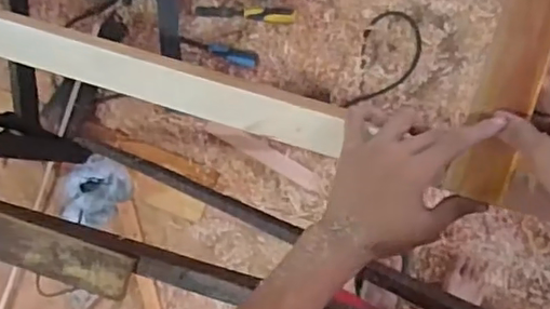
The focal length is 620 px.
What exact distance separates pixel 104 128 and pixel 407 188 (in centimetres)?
118.0

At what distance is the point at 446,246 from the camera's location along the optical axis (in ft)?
4.502

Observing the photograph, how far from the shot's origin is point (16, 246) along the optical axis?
2.339ft

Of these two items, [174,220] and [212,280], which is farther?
[174,220]

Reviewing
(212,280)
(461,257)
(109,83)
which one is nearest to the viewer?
(109,83)

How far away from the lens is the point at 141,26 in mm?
1577

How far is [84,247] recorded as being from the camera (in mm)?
705

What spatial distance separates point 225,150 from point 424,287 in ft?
2.704

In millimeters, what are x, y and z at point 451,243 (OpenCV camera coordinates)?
(397, 201, 1371)

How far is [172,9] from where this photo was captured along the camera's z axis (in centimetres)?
149.8

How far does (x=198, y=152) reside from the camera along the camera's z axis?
5.013 feet

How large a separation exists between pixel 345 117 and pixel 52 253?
38.1 cm

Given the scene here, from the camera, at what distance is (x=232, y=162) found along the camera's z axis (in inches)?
59.70

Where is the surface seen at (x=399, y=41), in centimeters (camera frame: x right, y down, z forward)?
(28.9, -26.2, 143.2)

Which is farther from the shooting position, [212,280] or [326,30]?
[326,30]

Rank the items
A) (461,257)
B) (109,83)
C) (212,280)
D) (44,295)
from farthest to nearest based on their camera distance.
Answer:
1. (44,295)
2. (461,257)
3. (212,280)
4. (109,83)

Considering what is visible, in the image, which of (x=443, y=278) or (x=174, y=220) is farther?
(x=174, y=220)

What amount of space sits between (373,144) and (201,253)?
1.058m

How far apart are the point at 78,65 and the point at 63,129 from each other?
0.962m

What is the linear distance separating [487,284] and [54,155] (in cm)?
99.0

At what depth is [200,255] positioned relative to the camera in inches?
59.33

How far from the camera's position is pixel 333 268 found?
48.3 cm

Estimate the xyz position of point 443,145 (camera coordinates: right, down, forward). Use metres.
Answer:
(0.132, -0.007, 0.478)
